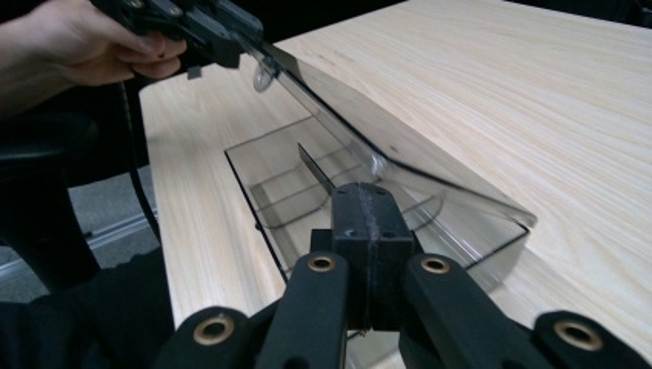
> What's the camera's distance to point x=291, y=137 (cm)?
28.4 centimeters
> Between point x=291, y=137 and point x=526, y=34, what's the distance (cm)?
38.4 centimeters
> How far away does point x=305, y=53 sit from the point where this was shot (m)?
0.518 meters
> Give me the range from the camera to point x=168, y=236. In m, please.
0.270 meters
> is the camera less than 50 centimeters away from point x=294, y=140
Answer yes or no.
yes
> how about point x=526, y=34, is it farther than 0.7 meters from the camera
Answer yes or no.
no
